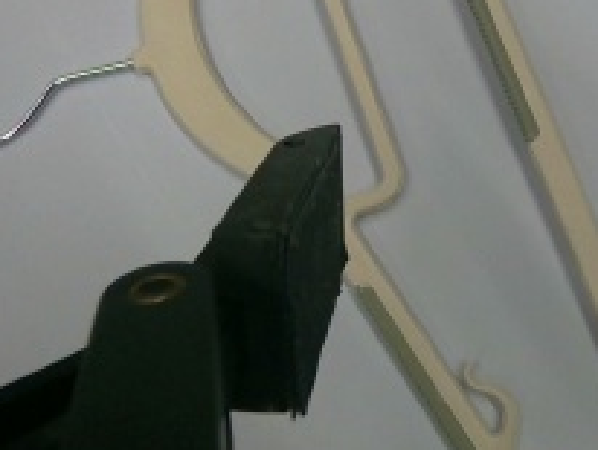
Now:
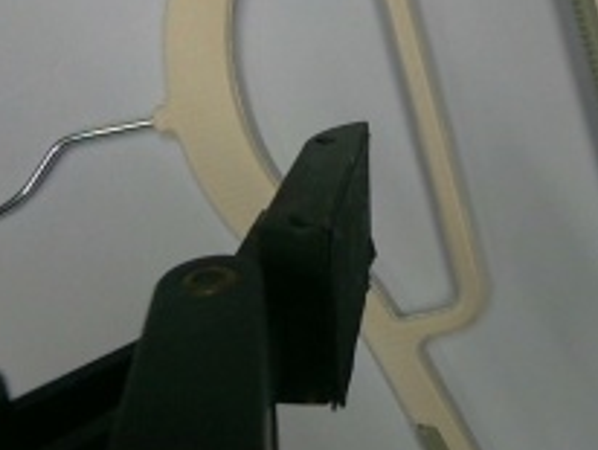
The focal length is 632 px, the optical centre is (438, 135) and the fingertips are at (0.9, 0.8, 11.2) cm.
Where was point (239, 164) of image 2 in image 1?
[204, 92]
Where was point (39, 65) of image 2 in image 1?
[36, 26]
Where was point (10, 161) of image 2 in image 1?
[11, 99]
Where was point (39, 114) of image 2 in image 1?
[35, 61]
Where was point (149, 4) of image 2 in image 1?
out of view
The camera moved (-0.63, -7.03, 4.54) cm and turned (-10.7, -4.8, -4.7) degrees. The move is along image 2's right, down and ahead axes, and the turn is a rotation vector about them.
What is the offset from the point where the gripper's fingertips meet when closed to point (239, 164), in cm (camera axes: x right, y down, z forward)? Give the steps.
Same point in image 1: (204, 92)
Lens distortion: small
With the camera's turn undone = (204, 92) rotated by (10.7, 4.8, 4.7) degrees = (265, -44)
Disparity in y = -44 - 164 = -208 px
Pixels from centre = -44 - 135 = -179 px
Depth = (focal length * move down - pixels from centre * move ahead) / disparity = (632 * (-7.03) - (-179) * 4.54) / (-208) = (-4442.96 - (-812.66)) / (-208) = -3630.3 / (-208) = 17.5 cm
Right of the camera = (x - centre x) * depth / focal length = (239 - 438) * 17.5 / 632 = -5.5 cm
Down from the camera = (y - centre y) * depth / focal length = (164 - 135) * 17.5 / 632 = 0.8 cm
Offset = (right, down, depth) - fingertips = (-5.5, 0.8, 17.5) - (0.9, 0.8, 11.2) = (-6.4, 0.0, 6.3) cm
Between the fingers? no
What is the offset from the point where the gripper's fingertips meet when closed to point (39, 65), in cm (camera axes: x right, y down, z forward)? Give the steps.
Same point in image 1: (36, 26)
Lens distortion: small
With the camera's turn undone = (36, 26) rotated by (10.7, 4.8, 4.7) degrees = (102, -124)
Disparity in y = -124 - 65 = -189 px
Pixels from centre = -124 - 135 = -259 px
Depth = (focal length * move down - pixels from centre * move ahead) / disparity = (632 * (-7.03) - (-259) * 4.54) / (-189) = (-4442.96 - (-1175.86)) / (-189) = -3267.1 / (-189) = 17.3 cm
Right of the camera = (x - centre x) * depth / focal length = (39 - 438) * 17.3 / 632 = -10.9 cm
Down from the camera = (y - centre y) * depth / focal length = (65 - 135) * 17.3 / 632 = -1.9 cm
Offset = (right, down, depth) - fingertips = (-10.9, -1.9, 17.3) - (0.9, 0.8, 11.2) = (-11.8, -2.7, 6.1) cm
Between the fingers? no
